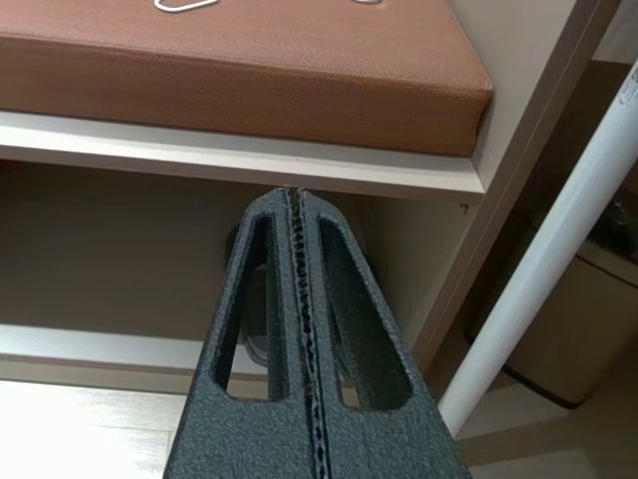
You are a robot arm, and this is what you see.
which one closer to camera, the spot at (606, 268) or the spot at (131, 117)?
the spot at (131, 117)
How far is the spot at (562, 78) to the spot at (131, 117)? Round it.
16 inches
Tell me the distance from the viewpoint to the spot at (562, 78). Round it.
23 inches
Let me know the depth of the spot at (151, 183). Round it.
43 inches
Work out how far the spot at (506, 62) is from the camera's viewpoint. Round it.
26 inches
